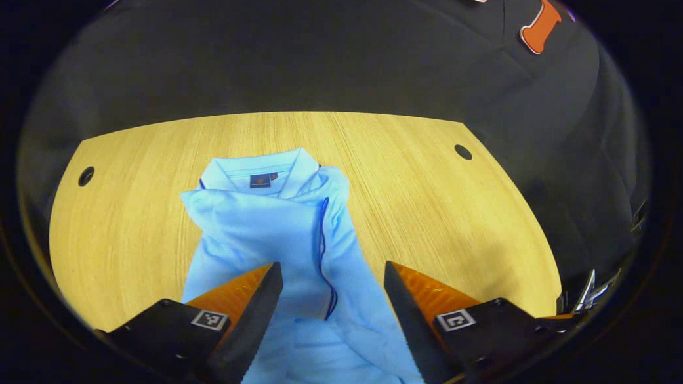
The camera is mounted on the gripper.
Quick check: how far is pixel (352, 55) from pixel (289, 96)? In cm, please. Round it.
approx. 14 cm

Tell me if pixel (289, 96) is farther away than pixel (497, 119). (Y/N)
N

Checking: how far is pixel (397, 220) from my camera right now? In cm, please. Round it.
approx. 28 cm

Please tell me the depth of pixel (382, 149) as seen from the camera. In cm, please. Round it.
approx. 36 cm

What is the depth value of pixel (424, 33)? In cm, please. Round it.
approx. 24 cm

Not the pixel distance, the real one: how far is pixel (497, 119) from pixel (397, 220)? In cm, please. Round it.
approx. 46 cm

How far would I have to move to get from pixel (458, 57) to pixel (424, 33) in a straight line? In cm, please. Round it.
approx. 11 cm

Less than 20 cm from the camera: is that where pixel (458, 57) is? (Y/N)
N

